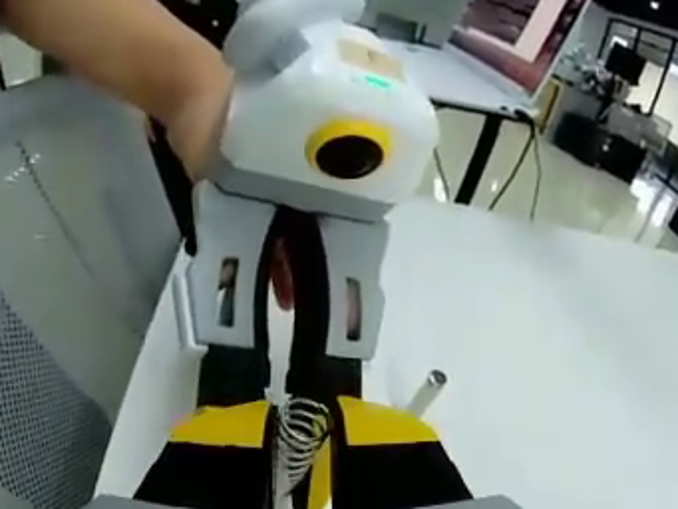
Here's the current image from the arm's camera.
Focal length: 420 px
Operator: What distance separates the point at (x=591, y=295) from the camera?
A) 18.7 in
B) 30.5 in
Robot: A)
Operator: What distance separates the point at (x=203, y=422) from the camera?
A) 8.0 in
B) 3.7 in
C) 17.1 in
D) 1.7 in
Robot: B)
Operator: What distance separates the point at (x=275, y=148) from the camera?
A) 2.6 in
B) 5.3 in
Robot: B)
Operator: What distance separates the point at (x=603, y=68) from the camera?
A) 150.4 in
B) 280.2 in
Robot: A)
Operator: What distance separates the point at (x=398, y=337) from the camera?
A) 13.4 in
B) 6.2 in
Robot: A)
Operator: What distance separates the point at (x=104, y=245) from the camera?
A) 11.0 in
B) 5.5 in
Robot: A)
